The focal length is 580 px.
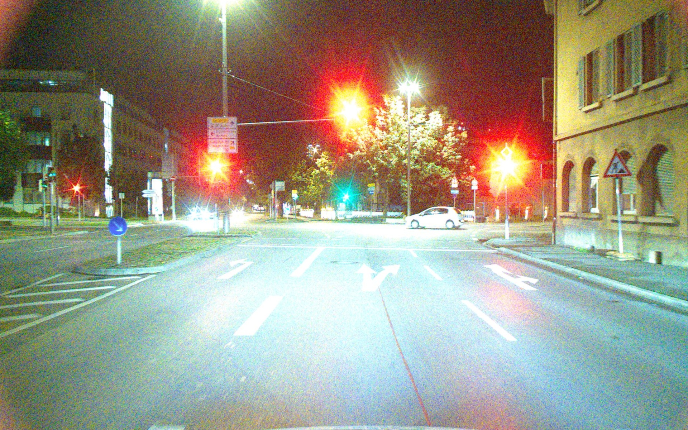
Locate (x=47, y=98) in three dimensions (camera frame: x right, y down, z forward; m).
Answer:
(-41.05, -14.65, 78.48)

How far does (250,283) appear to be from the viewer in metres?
11.8

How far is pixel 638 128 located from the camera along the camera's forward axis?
53.1 feet

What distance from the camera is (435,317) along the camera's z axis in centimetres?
840

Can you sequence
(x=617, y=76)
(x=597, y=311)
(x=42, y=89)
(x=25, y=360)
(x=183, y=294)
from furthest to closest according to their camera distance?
(x=42, y=89), (x=617, y=76), (x=183, y=294), (x=597, y=311), (x=25, y=360)

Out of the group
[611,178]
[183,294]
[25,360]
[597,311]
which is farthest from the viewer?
[611,178]

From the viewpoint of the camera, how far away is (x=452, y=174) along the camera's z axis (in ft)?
186

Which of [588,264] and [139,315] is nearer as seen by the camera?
[139,315]

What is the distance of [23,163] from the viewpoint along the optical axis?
48.5 m

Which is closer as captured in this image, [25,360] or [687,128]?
[25,360]

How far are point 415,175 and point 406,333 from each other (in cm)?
5427

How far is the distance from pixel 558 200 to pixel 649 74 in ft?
23.7

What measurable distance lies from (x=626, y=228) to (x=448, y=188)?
4383cm

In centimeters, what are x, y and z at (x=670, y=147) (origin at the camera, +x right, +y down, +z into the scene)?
(813, -155, 1468)

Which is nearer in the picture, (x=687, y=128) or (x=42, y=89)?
(x=687, y=128)

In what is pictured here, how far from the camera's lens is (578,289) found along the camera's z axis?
11611 millimetres

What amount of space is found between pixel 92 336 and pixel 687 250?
1321 cm

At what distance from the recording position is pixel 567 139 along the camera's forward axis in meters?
21.2

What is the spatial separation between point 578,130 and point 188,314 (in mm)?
15923

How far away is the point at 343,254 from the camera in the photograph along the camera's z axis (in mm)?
19519

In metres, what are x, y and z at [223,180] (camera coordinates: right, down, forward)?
(-6.31, -1.47, 28.97)

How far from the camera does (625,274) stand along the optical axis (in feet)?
42.5

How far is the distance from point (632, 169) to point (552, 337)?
11.2 meters
